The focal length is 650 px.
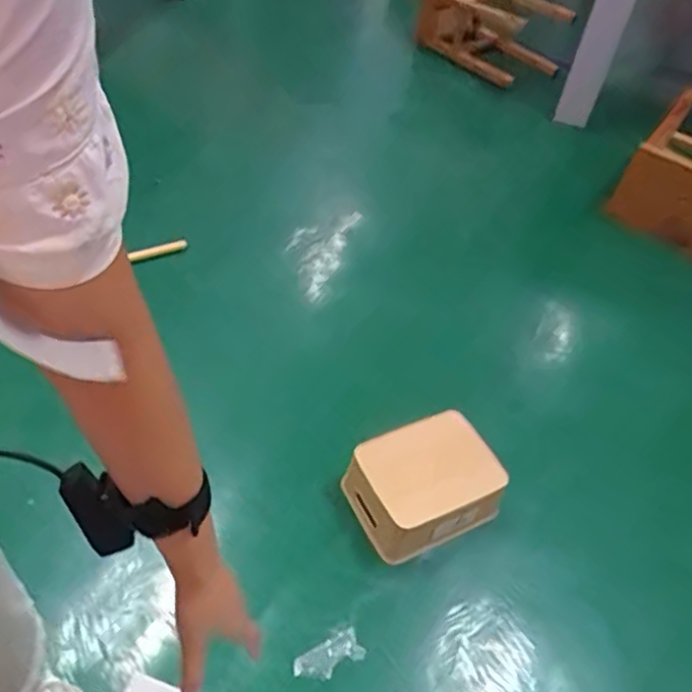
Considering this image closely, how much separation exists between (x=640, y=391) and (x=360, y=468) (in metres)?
0.950

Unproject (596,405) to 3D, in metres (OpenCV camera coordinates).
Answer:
(0.673, 0.160, 1.759)

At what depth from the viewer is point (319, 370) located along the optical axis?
1.636 m

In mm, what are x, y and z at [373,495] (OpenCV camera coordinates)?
(45, 249, 1086)

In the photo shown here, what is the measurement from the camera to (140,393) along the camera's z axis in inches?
15.92

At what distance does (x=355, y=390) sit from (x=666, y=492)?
695mm

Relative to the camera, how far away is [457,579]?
1.103 metres

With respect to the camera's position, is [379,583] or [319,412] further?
[319,412]

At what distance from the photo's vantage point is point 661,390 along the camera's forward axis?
1646 mm

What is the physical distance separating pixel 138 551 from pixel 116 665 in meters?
0.170

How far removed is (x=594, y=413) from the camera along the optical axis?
1745mm

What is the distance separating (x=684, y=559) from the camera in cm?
130.5

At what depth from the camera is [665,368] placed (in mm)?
1692

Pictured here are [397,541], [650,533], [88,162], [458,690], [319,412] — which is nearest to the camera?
[88,162]

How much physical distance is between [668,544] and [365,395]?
0.700 metres

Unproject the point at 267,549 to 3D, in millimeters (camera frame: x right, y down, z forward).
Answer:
(-130, 341, 1092)

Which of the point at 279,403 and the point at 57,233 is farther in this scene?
the point at 279,403

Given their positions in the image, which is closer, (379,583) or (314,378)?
(379,583)

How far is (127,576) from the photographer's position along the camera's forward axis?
102.1cm

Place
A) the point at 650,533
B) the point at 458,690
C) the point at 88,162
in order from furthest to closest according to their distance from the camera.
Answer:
the point at 650,533 > the point at 458,690 > the point at 88,162

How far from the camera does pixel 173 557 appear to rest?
510 mm

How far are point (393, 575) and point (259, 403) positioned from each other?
2.286 ft

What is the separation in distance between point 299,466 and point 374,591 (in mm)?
490
